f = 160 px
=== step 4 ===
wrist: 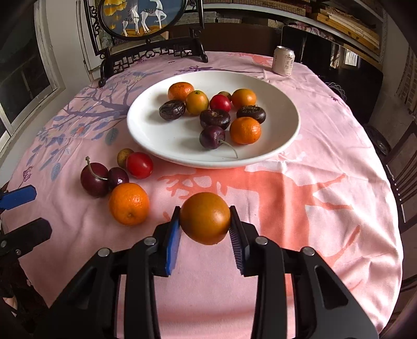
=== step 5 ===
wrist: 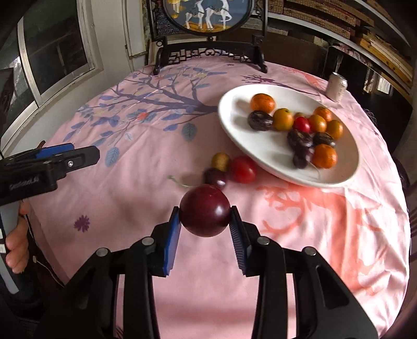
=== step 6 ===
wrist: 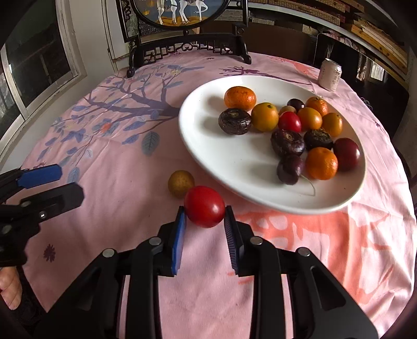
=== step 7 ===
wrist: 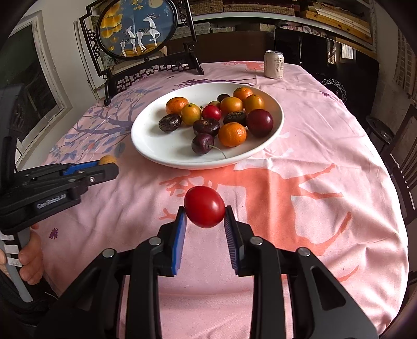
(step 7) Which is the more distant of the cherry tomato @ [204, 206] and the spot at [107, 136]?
spot at [107, 136]
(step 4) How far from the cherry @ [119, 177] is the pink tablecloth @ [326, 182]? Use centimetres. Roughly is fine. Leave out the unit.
24
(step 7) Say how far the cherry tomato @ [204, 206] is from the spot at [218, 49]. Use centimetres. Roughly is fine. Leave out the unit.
125
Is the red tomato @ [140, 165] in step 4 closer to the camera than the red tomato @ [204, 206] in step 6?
No
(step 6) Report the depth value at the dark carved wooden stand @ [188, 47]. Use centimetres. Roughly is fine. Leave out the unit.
41
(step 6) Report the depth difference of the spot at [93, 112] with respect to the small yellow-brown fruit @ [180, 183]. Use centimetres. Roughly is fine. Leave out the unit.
14
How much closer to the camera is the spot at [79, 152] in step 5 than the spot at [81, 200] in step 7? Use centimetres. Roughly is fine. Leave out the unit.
9
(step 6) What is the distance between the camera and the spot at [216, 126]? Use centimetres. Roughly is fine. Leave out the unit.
20
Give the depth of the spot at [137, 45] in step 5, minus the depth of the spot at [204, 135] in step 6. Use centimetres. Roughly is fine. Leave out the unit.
86
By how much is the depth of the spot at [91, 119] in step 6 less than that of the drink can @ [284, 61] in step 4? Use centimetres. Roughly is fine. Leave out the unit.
8
